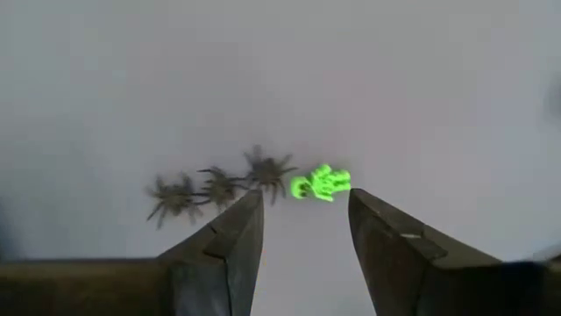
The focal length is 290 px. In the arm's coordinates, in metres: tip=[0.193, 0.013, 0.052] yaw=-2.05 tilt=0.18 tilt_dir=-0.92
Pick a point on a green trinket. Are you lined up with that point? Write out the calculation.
Green trinket: pixel (322, 183)
Going straight down, the gripper lands at: (290, 169)
Error right in the picture ≈ 0.018 m
Error up in the picture ≈ -0.008 m
Picture right, in the arm's axes = (cos(yaw), sin(yaw)) = (cos(-2.05), sin(-2.05)) = (-0.461, -0.887)
Picture up, in the arm's axes = (-sin(yaw), cos(yaw)) = (0.887, -0.461)
Move = error right × picture right + error up × picture up = 0.018 × (-0.461, -0.887) + (-0.008) × (0.887, -0.461) = (-0.015, -0.012) m
Goal = tip + move = (0.193, 0.013) + (-0.015, -0.012) = (0.178, 0.001) m
Length of the move = √((-0.015)² + (-0.012)²) = 0.019 m
Lined up (within 0.02 m)? 0.019 < 0.02, so yes
